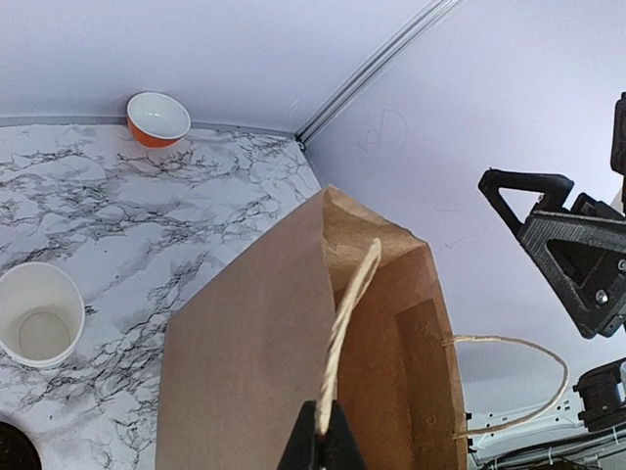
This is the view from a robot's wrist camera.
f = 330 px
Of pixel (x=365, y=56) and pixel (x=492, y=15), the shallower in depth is pixel (x=492, y=15).
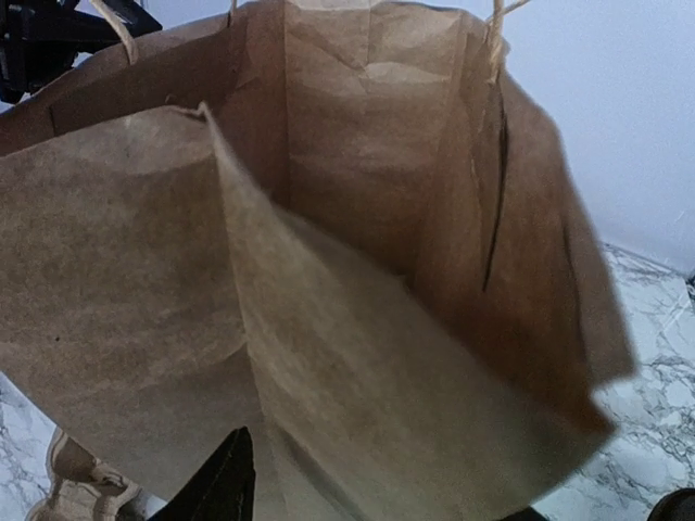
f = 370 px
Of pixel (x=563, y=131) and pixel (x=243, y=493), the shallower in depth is pixel (x=243, y=493).
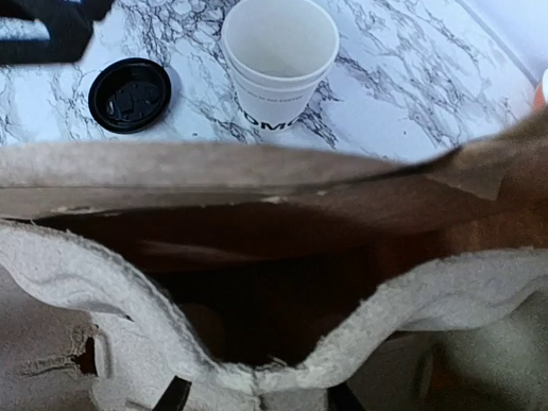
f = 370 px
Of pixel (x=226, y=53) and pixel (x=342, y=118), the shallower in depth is pixel (x=226, y=53).
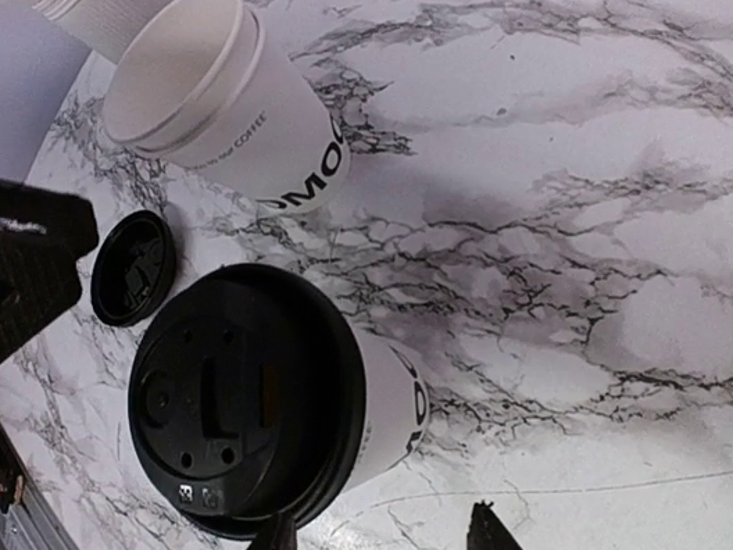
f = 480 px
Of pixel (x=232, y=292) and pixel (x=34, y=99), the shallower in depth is pixel (x=232, y=292).
